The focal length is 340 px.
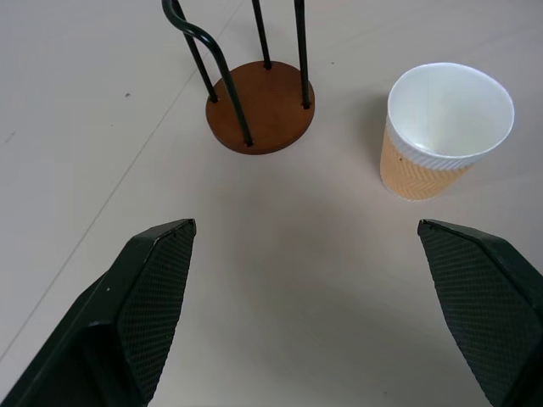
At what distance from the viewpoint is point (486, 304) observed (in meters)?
0.07

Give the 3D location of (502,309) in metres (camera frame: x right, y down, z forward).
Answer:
(0.047, 0.021, 0.067)

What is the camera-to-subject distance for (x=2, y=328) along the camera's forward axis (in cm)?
29.6

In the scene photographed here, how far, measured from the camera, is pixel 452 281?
8.7cm

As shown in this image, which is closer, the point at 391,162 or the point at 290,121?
the point at 391,162

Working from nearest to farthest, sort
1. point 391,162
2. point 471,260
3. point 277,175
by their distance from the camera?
point 471,260 < point 391,162 < point 277,175

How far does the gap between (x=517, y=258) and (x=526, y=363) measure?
0.02 metres

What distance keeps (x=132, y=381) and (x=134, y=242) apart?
29 millimetres

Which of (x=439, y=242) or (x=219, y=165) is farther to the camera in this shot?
(x=219, y=165)

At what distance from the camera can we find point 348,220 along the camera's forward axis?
27.0 cm

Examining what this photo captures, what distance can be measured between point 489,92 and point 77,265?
35.3cm

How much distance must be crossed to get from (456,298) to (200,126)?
0.957ft

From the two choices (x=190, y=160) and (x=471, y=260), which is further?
(x=190, y=160)

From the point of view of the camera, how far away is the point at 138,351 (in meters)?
0.07

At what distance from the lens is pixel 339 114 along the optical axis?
1.017ft

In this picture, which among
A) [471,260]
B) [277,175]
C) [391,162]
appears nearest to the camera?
[471,260]

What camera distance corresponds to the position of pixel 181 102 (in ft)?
1.14

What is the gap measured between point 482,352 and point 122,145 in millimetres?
348

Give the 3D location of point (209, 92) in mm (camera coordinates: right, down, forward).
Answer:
(-61, -108, 324)

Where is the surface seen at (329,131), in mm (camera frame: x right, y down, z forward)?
(52, -67, 305)

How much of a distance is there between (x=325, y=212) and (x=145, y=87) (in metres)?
0.24

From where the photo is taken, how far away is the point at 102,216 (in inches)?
12.52

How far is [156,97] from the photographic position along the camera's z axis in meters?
0.36
